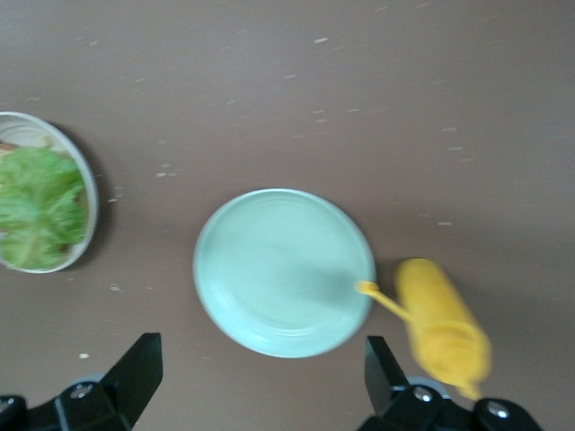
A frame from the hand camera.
Tell me the width of the mint-green plate at (282,258) in the real world. I need it in centimeters.
Answer: 18.2
What's the straight distance from the yellow squeeze bottle at (450,345) over to the crinkled green lettuce leaf at (42,217) (centimeters)?
Answer: 45.5
What distance separates the crinkled green lettuce leaf at (42,217) from the camera (centimeters)?
Answer: 41.7
Estimate depth: the mint-green plate at (282,258). I need it in centimeters.
Answer: 39.9
I want to know how far the yellow squeeze bottle at (450,345) is from the camera. I need it in centimeters.
Answer: 23.8
